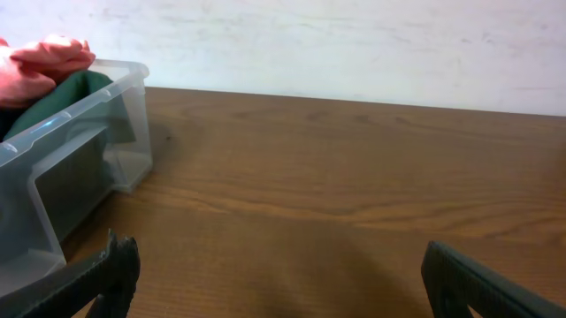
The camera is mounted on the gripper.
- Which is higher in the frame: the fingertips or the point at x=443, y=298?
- In the frame, the fingertips appear higher than the point at x=443, y=298.
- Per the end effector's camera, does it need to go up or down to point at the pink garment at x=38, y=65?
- Looks like up.
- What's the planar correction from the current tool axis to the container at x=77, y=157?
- It's 197 mm left and 43 mm down in the gripper's frame.
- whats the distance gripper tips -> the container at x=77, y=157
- Around 268 mm, I'd say.
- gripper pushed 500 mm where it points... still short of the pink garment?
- Nope
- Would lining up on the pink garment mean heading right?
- Nope
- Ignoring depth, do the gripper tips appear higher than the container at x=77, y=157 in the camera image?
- Nope.
